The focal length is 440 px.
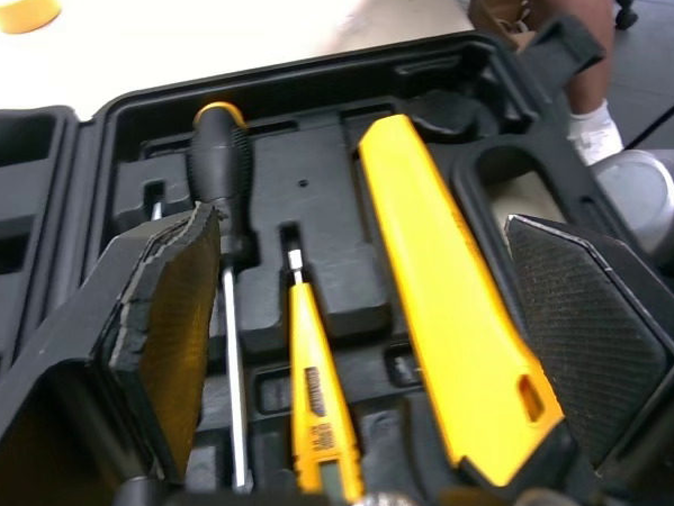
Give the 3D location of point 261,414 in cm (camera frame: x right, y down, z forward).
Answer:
(-2.4, 5.2, 14.1)

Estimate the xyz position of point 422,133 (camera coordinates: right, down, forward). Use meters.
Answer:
(0.038, -0.053, 0.195)

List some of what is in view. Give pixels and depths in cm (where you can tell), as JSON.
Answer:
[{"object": "long yellow knife", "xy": [449, 315]}, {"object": "black-handled screwdriver", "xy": [223, 169], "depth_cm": 17.8}, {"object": "yellow tester pen", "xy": [315, 394], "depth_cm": 13.5}]

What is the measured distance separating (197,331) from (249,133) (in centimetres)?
14.7

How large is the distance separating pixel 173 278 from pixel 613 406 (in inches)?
2.75

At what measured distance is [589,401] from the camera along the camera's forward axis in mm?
71

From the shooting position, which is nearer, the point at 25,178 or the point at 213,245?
the point at 213,245

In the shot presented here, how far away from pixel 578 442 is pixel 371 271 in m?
0.094

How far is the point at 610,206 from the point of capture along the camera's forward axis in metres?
0.155

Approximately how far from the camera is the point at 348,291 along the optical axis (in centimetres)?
15.4

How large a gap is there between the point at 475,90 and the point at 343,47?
0.354 feet

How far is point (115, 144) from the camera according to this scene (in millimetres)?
194

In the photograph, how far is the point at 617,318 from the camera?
2.54 inches

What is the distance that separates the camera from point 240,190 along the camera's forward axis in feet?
0.582

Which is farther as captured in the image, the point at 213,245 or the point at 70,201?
the point at 70,201

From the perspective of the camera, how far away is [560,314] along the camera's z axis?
0.079 m

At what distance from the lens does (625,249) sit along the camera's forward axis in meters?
0.073
